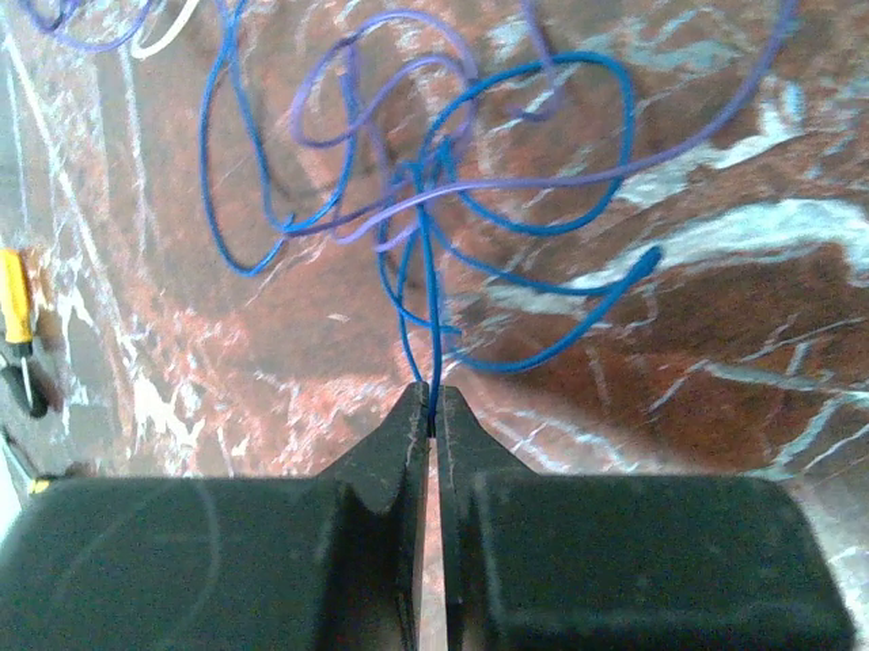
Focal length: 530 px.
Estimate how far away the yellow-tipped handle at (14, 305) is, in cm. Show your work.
Actual size: about 7.5 cm
Edge pixels: (10, 250), (18, 344)
Size in pixels = sqrt((18 - 10)^2 + (344 - 250)^2) = 94 px
Distance = focal length * actual size / size in pixels = 530 * 7.5 / 94 = 42.3 cm
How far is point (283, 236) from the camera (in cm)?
20.2
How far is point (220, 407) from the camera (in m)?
0.26
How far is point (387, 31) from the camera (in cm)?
15.2
